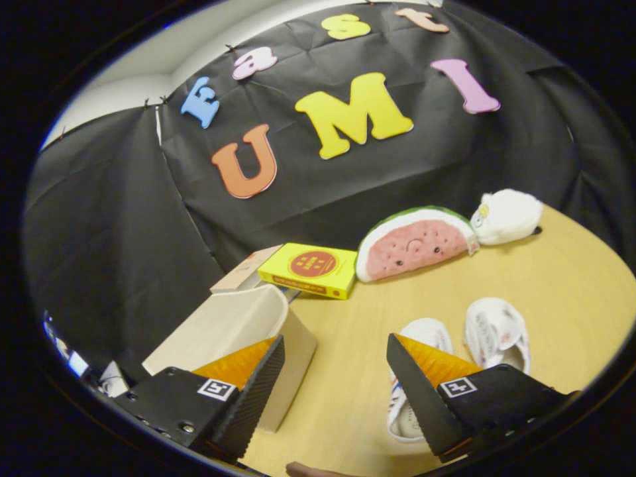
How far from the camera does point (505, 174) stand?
0.520 metres

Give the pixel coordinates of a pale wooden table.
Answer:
[546, 278]

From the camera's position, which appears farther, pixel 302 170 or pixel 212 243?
pixel 212 243

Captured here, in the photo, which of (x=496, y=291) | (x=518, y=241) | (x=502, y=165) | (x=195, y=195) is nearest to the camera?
(x=496, y=291)

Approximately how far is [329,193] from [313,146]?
215 mm

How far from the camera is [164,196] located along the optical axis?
918mm

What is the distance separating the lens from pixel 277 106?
0.702 meters

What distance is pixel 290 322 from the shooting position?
0.316m

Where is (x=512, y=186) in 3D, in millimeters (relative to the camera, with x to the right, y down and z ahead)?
(723, -237, 525)

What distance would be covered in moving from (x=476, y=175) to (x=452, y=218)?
0.364 metres

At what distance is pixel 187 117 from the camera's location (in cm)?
83.6

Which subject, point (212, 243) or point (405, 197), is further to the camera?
point (212, 243)

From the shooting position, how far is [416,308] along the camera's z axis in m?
0.360

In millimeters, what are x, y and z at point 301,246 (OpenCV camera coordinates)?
(-54, 30, 674)

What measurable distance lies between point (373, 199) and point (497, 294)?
0.559 metres

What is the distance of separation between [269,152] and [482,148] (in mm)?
821

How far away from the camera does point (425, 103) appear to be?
0.522m

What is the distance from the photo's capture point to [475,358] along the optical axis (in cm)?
17.3
